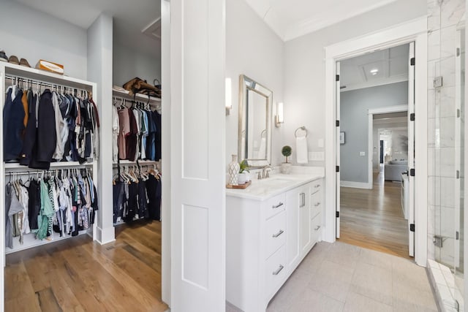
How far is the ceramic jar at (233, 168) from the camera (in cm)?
172.9
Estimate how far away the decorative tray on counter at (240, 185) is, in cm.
166.5
